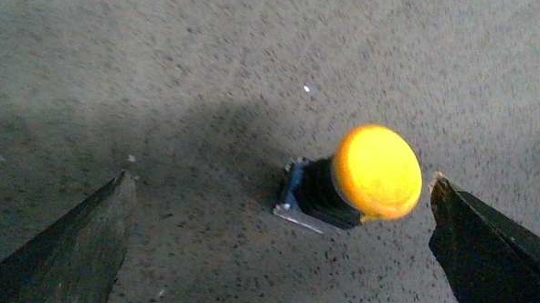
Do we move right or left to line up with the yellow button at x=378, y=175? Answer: Right, I think.
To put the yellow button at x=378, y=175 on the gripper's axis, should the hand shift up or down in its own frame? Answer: You'd move down.
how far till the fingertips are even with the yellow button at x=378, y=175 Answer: Around 3.0 cm forward.
